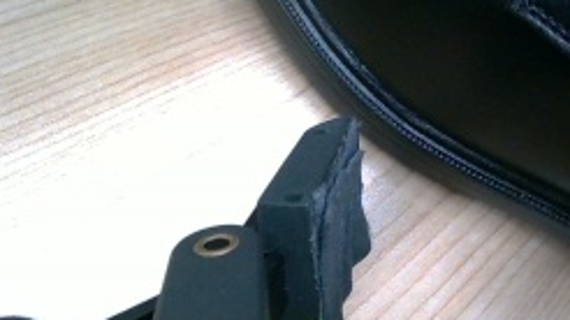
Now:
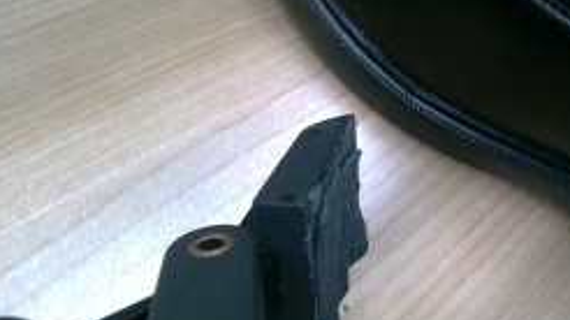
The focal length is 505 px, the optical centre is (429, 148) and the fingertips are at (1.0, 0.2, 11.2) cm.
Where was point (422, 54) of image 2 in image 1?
[417, 79]
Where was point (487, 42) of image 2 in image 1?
[490, 72]
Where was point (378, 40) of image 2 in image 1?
[368, 61]
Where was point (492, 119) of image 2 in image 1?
[489, 151]
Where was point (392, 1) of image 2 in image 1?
[386, 20]
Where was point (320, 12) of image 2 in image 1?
[305, 28]
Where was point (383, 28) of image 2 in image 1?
[374, 49]
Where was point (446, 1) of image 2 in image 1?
[445, 25]
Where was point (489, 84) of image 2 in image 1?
[488, 115]
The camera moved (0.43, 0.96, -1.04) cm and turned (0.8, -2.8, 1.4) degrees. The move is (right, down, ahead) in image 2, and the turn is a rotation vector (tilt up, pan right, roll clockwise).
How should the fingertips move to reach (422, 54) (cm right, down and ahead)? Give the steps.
Same point in image 1: (417, 79)
Lens distortion: small
Corrected for the turn = (417, 79) rotated by (-0.8, 2.8, -1.4) degrees = (440, 86)
Shift in y = 86 - 54 = 32 px
Pixels from centre = 86 - 148 = -62 px
Depth = (focal length × move down - pixels from centre × move ahead) / shift = (505 × 0.96 - (-62) × (-1.04)) / 32 = (484.8 - 64.48) / 32 = 420.32 / 32 = 13.1 cm
Right of the camera = (x - centre x) × depth / focal length = (422 - 429) × 13.1 / 505 = -0.2 cm
Down from the camera = (y - centre y) × depth / focal length = (54 - 148) × 13.1 / 505 = -2.4 cm
Offset = (right, down, depth) - fingertips = (-0.2, -2.4, 13.1) - (1.0, 0.2, 11.2) = (-1.2, -2.6, 1.9) cm
Would closing now pinch that exact spot? no
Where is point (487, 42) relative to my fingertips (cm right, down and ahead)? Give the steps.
Same point in image 1: (490, 72)
Lens distortion: small
Corrected for the turn = (490, 72) rotated by (-0.8, 2.8, -1.4) degrees = (513, 77)
Shift in y = 77 - 42 = 35 px
Pixels from centre = 77 - 148 = -71 px
Depth = (focal length × move down - pixels from centre × move ahead) / shift = (505 × 0.96 - (-71) × (-1.04)) / 35 = (484.8 - 73.84) / 35 = 410.96 / 35 = 11.7 cm
Right of the camera = (x - centre x) × depth / focal length = (487 - 429) × 11.7 / 505 = 1.3 cm
Down from the camera = (y - centre y) × depth / focal length = (42 - 148) × 11.7 / 505 = -2.5 cm
Offset = (right, down, depth) - fingertips = (1.3, -2.5, 11.7) - (1.0, 0.2, 11.2) = (0.3, -2.7, 0.5) cm
Would closing now pinch that exact spot? no
